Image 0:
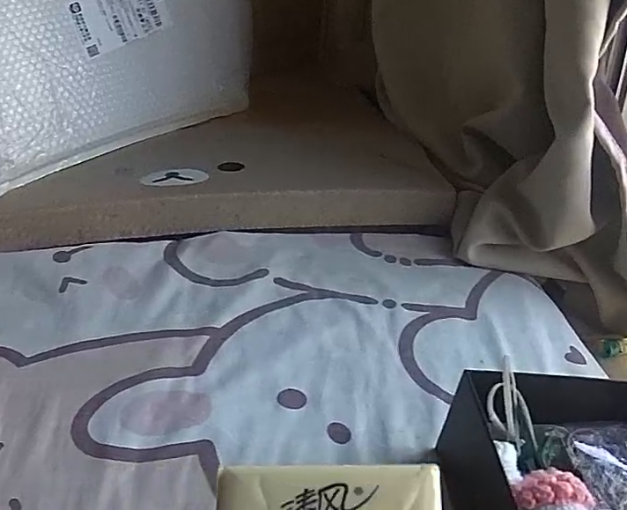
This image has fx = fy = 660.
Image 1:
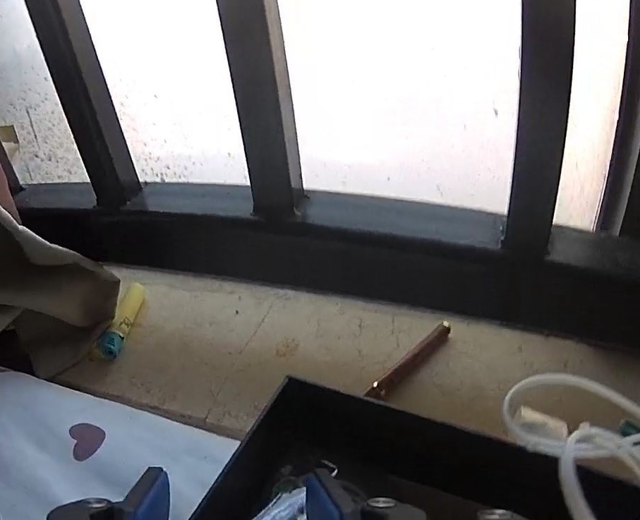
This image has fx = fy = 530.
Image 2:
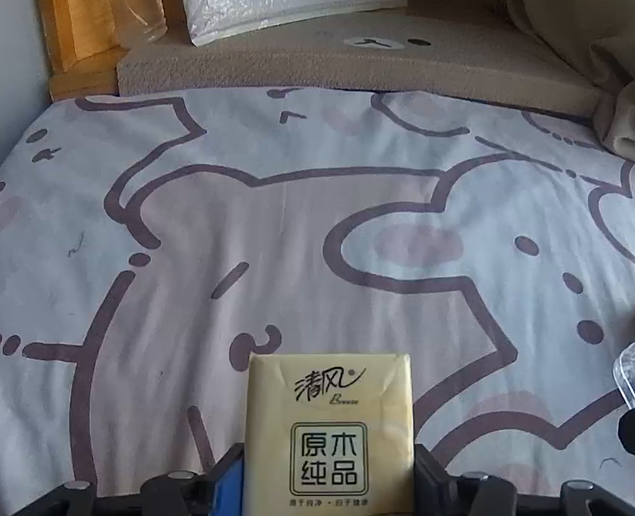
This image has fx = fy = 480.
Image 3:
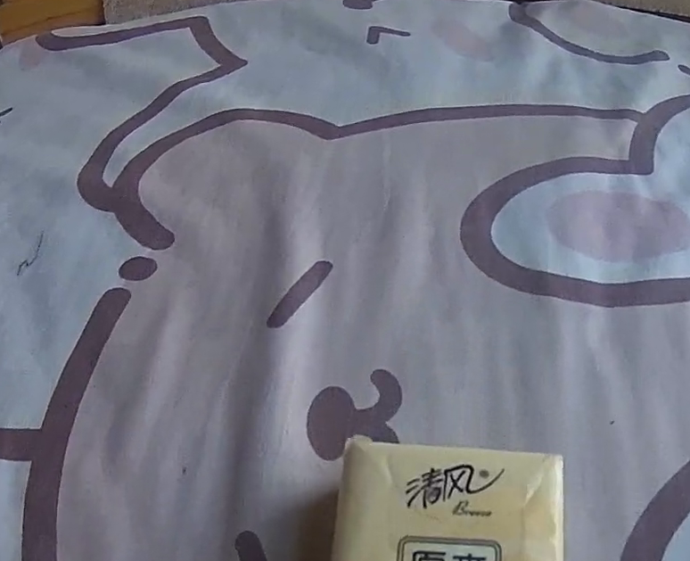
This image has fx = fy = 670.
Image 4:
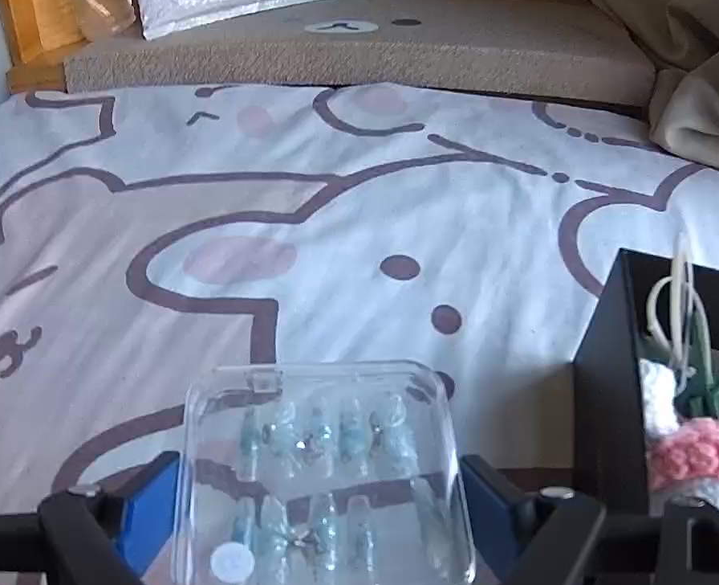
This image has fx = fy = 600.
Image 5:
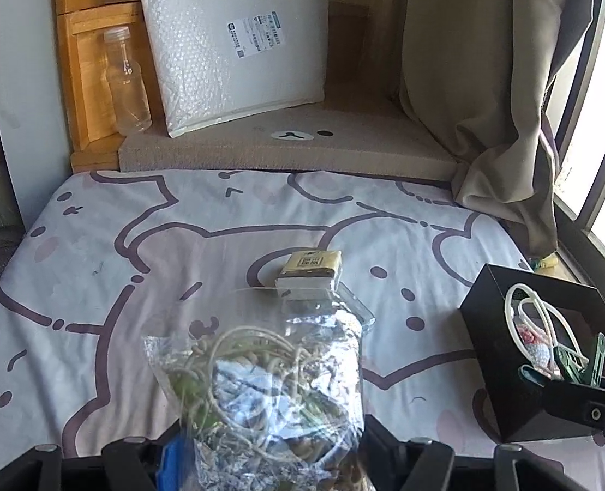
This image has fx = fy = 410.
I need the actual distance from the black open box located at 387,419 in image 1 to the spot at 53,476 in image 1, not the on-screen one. 17.6 cm
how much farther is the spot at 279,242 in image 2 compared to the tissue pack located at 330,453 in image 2 18.6 cm
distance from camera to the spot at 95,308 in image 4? 29.8 cm
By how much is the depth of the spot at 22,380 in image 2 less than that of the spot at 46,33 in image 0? 40.8 cm
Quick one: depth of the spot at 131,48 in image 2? 48.6 cm
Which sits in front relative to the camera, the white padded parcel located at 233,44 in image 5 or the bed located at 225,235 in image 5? the bed
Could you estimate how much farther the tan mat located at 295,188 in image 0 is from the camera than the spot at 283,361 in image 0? 16.1 cm
